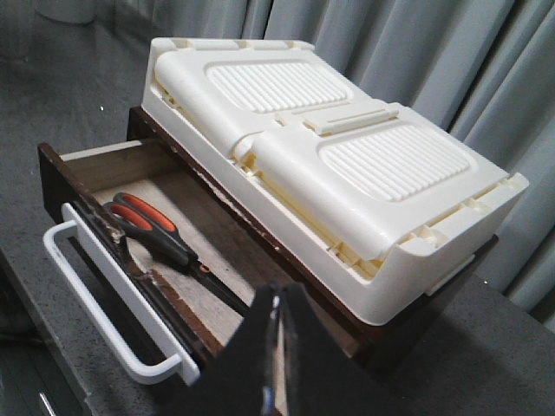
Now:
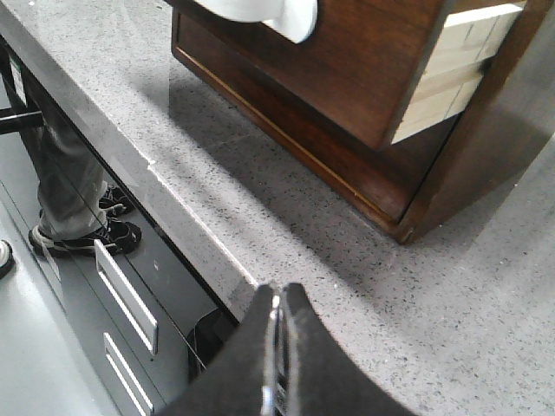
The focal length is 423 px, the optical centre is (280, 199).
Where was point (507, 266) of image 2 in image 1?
out of view
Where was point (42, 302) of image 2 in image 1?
out of view
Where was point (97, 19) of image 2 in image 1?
hidden
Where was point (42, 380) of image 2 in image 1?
out of view
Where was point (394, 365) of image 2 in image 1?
out of view
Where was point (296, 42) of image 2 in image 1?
hidden
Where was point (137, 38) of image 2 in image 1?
hidden
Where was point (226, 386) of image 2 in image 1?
on the gripper
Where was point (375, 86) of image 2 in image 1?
out of view
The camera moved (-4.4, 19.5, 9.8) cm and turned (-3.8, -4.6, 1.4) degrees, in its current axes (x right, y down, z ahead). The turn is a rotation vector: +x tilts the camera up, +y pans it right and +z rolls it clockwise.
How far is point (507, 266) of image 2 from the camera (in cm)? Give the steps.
In image 1: out of view, so can't triangulate
Estimated depth ≈ 33.7 cm
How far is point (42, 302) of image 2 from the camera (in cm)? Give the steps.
In image 1: out of view, so can't triangulate
Estimated depth ≈ 120.7 cm
